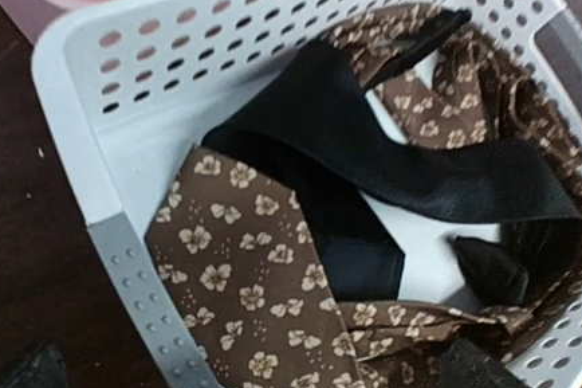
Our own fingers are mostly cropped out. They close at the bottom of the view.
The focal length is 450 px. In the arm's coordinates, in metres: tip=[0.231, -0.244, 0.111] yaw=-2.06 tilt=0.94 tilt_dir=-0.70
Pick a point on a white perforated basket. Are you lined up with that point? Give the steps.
White perforated basket: at (140, 71)
Spot straight below the gripper: (190, 364)
Error right in the picture ≈ -0.035 m
Error up in the picture ≈ 0.108 m
Picture right, in the arm's axes = (cos(yaw), sin(yaw)) = (cos(-2.06), sin(-2.06)) = (-0.470, -0.883)
Picture up, in the arm's axes = (-sin(yaw), cos(yaw)) = (0.883, -0.470)
Move = error right · picture right + error up · picture up = -0.035 · (-0.470, -0.883) + 0.108 · (0.883, -0.470) = (0.112, -0.020) m
Goal = tip + move = (0.231, -0.244) + (0.112, -0.020) = (0.343, -0.264) m
Distance to move = √(0.112² + (-0.020)²) = 0.114 m
Lined up (within 0.02 m)? 0.114 ≥ 0.02, so no
